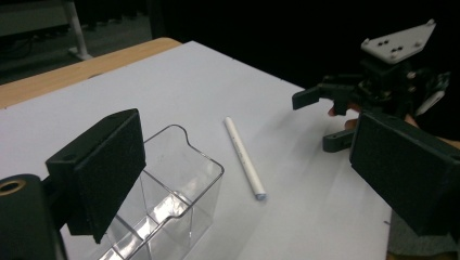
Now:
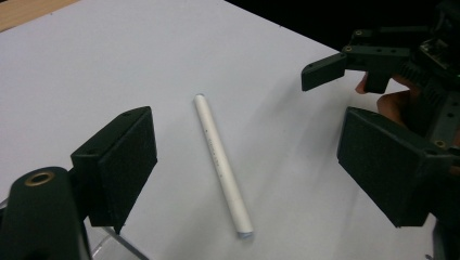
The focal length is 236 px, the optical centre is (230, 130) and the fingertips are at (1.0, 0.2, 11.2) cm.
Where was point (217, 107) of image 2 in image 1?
[238, 126]
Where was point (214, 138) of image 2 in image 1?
[239, 141]
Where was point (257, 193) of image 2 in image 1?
[266, 177]
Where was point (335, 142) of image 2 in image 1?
[319, 149]
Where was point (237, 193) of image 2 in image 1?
[254, 172]
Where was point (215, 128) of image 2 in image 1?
[239, 136]
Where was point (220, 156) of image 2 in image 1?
[243, 151]
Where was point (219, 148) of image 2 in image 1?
[242, 147]
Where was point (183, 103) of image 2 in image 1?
[216, 122]
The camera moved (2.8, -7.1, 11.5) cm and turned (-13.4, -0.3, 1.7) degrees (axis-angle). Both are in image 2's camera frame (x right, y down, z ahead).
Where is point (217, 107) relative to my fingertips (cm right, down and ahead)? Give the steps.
Same point in image 1: (238, 126)
Lens distortion: small
Without the rotation = (238, 126) rotated by (13.4, 0.3, -1.7) degrees = (239, 69)
Parallax in y = 69 − 107 = -38 px
Pixels from centre = 69 − 130 = -61 px
Depth = (focal length × move down − pixels from centre × move ahead) ÷ parallax = (236 × (-7.1) − (-61) × 11.5) ÷ (-38) = (-1675.6 − (-701.5)) ÷ (-38) = -974.1 ÷ (-38) = 25.6 cm
Right of the camera = (x − centre x) × depth ÷ focal length = (217 − 230) × 25.6 ÷ 236 = -1.4 cm
Down from the camera = (y − centre y) × depth ÷ focal length = (107 − 130) × 25.6 ÷ 236 = -2.5 cm
From the fingertips = (right, down, depth) − fingertips = (-1.4, -2.5, 25.6) − (1.0, 0.2, 11.2) = (-2.4, -2.7, 14.4) cm
Between the fingers? no
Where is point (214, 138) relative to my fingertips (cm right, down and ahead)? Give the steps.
Same point in image 1: (239, 141)
Lens distortion: small
Without the rotation = (239, 141) rotated by (13.4, 0.3, -1.7) degrees = (240, 85)
Parallax in y = 85 − 138 = -53 px
Pixels from centre = 85 − 130 = -45 px
Depth = (focal length × move down − pixels from centre × move ahead) ÷ parallax = (236 × (-7.1) − (-45) × 11.5) ÷ (-53) = (-1675.6 − (-517.5)) ÷ (-53) = -1158.1 ÷ (-53) = 21.9 cm
Right of the camera = (x − centre x) × depth ÷ focal length = (214 − 230) × 21.9 ÷ 236 = -1.5 cm
Down from the camera = (y − centre y) × depth ÷ focal length = (138 − 130) × 21.9 ÷ 236 = 0.7 cm
From the fingertips = (right, down, depth) − fingertips = (-1.5, 0.7, 21.9) − (1.0, 0.2, 11.2) = (-2.5, 0.5, 10.7) cm
Between the fingers? no
